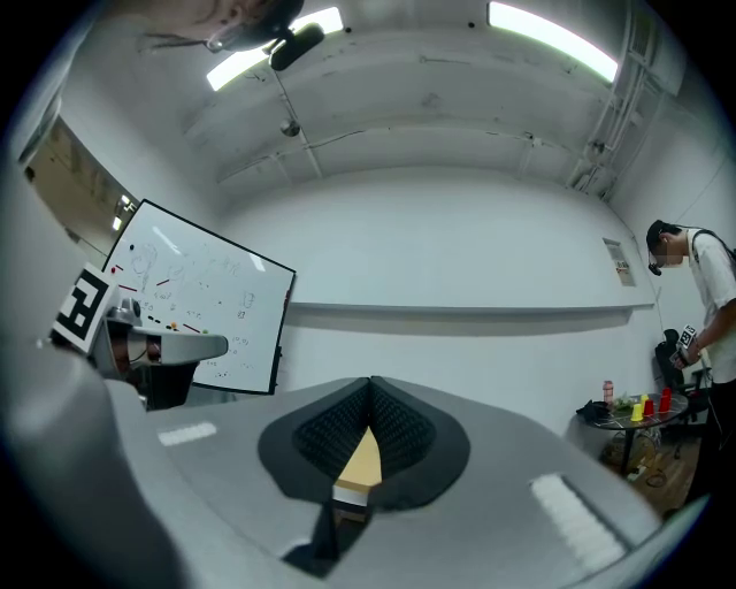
| foreground pick, the spot at pixel (418, 140) vs the spot at pixel (372, 333) | the spot at pixel (372, 333) |
| depth to the spot at pixel (262, 176) | 6 ft |
| sensor-to-spot at pixel (276, 144) distance | 5 ft |
| proximity winner the spot at pixel (245, 208) vs the spot at pixel (350, 257) | the spot at pixel (350, 257) |
| Euclidean the spot at pixel (418, 140)–the spot at pixel (350, 257) | 4 ft |
| lens-to-spot at pixel (407, 159) distance | 5 ft |
| true distance the spot at pixel (276, 144) to the spot at pixel (372, 333) | 8 ft |
